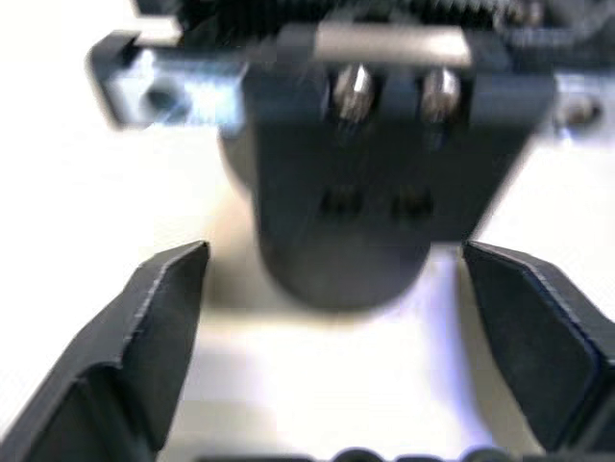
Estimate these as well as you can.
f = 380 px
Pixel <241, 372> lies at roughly 88 millimetres from the camera.
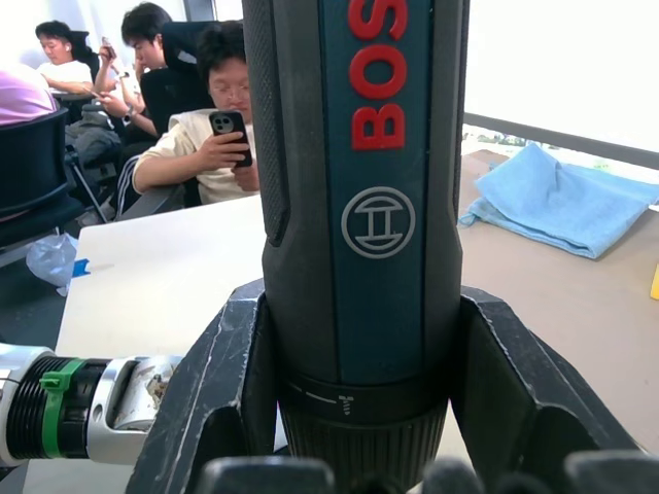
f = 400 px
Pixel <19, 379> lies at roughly 218 millimetres from the camera.
